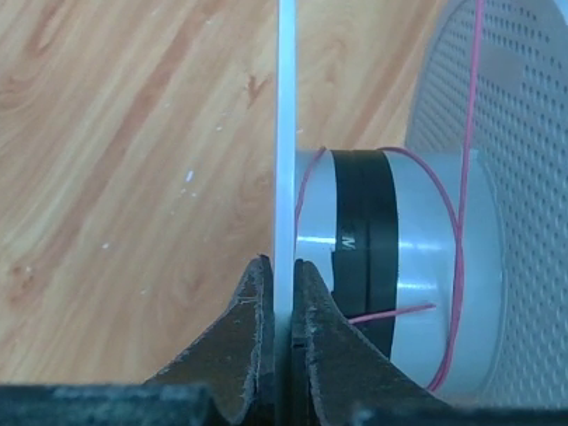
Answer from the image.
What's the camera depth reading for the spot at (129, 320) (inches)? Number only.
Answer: 15
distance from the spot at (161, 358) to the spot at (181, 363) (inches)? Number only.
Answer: 12
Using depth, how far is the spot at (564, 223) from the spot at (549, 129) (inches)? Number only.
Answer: 1
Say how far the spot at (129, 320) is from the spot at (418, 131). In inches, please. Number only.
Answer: 9
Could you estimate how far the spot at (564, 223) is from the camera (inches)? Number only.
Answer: 5
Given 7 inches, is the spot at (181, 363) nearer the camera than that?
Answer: Yes
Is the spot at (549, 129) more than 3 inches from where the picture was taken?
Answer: Yes
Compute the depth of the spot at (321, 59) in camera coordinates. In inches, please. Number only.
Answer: 17
